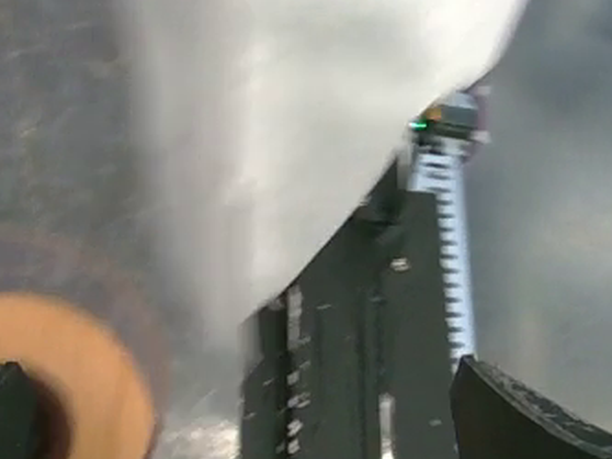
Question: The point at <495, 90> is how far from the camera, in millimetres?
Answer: 658 millimetres

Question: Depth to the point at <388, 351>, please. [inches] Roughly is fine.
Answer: 21 inches

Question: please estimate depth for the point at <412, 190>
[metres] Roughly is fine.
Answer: 0.59 metres

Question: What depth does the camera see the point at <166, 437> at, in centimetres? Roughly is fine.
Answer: 47 centimetres

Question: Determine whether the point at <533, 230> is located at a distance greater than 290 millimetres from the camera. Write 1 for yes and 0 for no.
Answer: 1

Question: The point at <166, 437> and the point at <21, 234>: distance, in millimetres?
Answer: 160 millimetres

